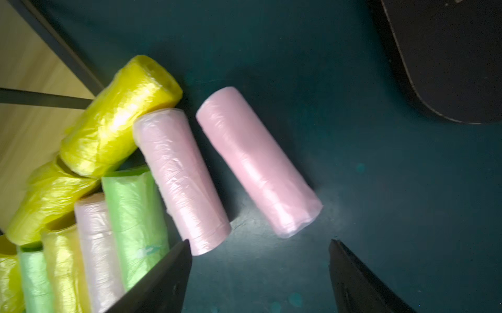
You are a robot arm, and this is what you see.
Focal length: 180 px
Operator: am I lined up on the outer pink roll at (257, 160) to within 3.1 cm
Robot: Yes
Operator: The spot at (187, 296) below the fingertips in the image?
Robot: Yes
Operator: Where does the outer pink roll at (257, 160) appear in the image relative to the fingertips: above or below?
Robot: Above
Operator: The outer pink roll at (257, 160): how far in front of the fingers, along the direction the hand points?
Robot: Approx. 7.3 cm
